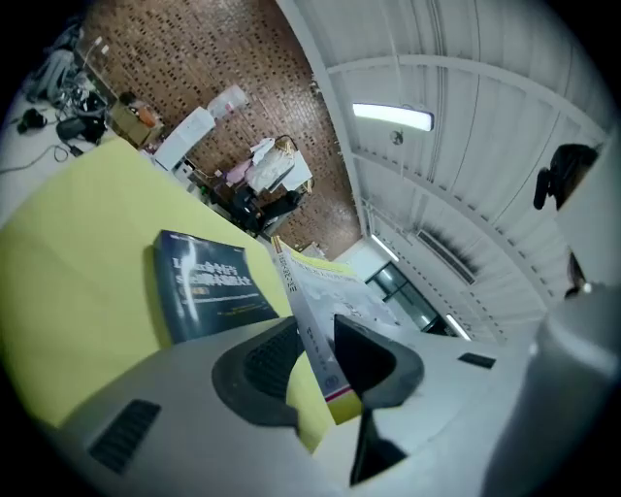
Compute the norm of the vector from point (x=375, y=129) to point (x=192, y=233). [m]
Roughly 3.05 m.
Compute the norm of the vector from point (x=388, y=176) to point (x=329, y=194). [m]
Roughly 1.39 m.
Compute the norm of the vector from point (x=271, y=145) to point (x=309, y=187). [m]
Roughly 0.94 m.
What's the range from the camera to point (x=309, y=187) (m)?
Maybe 2.42 m.
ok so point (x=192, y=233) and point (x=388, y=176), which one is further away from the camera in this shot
Point (x=388, y=176) is more distant.
